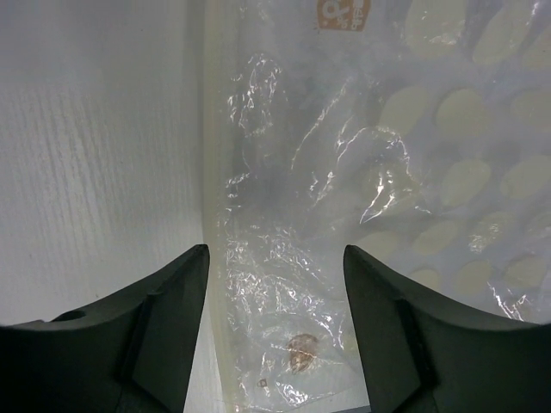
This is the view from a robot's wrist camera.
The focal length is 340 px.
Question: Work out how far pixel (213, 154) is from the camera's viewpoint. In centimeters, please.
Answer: Roughly 16.1 centimeters.

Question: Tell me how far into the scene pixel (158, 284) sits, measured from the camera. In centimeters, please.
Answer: Roughly 9.9 centimeters.

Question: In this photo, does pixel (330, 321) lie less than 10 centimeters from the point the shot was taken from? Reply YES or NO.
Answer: NO.

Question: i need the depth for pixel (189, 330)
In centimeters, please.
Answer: Roughly 12.1 centimeters.

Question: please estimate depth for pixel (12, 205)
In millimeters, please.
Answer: Roughly 149 millimeters.

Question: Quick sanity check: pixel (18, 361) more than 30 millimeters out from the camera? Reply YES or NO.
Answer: YES.

